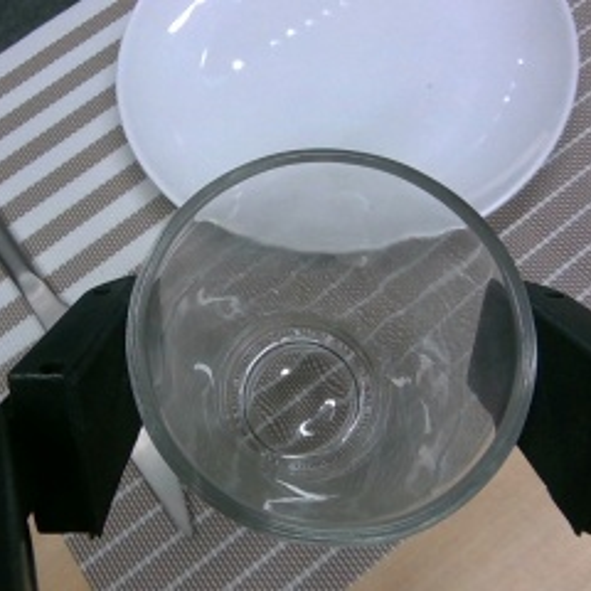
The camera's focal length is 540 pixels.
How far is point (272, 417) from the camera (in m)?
0.19
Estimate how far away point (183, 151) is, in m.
0.23
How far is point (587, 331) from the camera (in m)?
0.08
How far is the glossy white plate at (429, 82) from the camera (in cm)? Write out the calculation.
Physical size ≈ 19.1 cm
Edge pixels: (119, 107), (570, 107)
Size in pixels = 570 − 119 = 451 px
Depth = focal length × physical size / size in pixels = 540 × 19.1 / 451 = 22.9 cm
